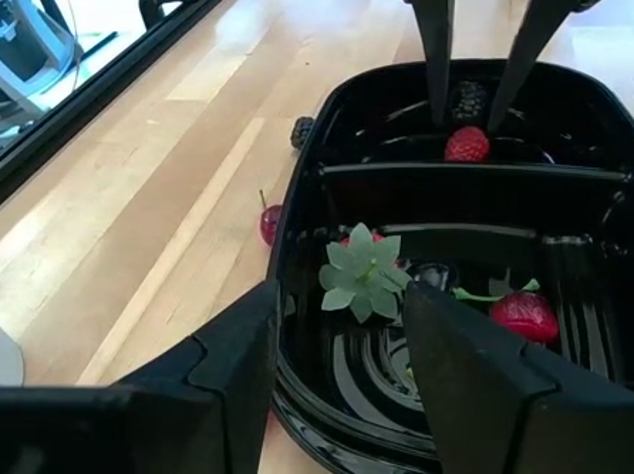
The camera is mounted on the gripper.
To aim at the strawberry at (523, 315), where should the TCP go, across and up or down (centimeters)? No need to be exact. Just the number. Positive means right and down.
(+8, +4)
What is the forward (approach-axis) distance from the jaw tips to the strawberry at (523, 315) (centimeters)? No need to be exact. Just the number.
6
